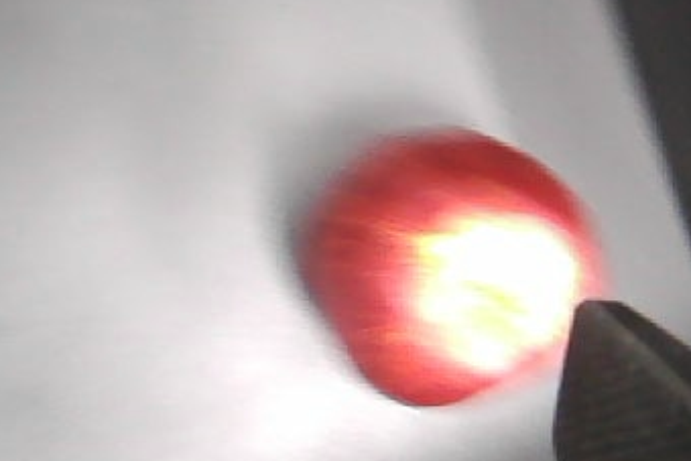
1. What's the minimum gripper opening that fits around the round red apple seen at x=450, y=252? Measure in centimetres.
Around 6.8 cm, I'd say.
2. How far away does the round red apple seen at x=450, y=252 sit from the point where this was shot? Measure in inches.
About 9.4 in.
